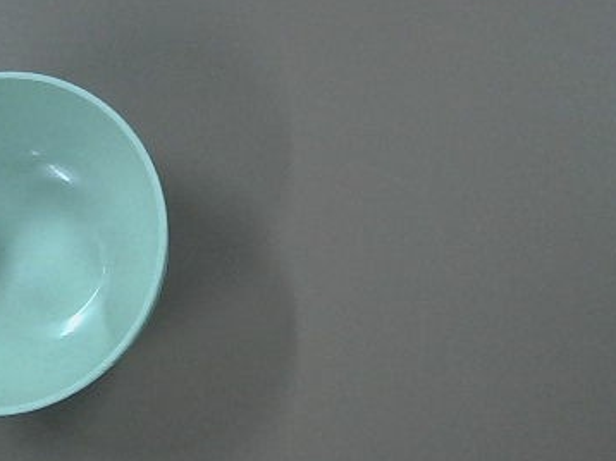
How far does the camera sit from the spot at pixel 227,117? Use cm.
Around 36.5 centimetres
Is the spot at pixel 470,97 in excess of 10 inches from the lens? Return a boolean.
True
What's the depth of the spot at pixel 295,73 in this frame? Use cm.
Around 36.8 centimetres
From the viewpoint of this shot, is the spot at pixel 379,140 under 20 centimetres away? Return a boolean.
False
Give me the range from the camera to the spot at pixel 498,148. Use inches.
Around 14.0 inches
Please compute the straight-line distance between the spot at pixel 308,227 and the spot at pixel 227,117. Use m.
Around 0.063 metres
